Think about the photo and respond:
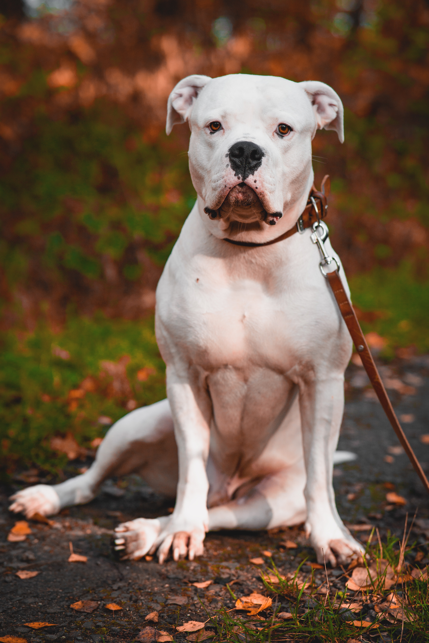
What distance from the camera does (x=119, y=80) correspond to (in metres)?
8.38

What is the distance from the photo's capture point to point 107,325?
603 centimetres

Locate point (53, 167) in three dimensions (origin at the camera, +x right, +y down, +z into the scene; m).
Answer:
(-2.20, -2.10, 7.85)

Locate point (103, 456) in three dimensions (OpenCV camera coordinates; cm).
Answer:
(-56, 68, 293)

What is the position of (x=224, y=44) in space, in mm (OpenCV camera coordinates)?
(161, -4597, 9539)

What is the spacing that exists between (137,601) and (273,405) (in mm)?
958

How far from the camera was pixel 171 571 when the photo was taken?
2422 mm

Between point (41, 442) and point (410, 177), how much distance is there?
30.6 ft

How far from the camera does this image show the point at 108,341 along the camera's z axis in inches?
215

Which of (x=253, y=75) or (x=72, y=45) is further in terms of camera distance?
(x=72, y=45)

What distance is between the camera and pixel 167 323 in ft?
8.07

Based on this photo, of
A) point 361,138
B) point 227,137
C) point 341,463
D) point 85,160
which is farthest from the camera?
point 361,138

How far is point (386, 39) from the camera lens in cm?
1169

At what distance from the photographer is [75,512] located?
298cm

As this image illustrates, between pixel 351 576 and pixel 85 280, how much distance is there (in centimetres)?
497

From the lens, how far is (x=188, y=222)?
8.48ft

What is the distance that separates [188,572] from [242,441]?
2.00 feet

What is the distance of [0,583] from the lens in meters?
2.30

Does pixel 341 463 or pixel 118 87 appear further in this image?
pixel 118 87

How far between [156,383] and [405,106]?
8.83 metres

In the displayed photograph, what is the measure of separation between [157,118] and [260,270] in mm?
6607

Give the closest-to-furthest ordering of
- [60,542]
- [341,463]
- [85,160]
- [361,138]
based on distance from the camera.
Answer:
[60,542] → [341,463] → [85,160] → [361,138]

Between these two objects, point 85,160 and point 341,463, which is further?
point 85,160
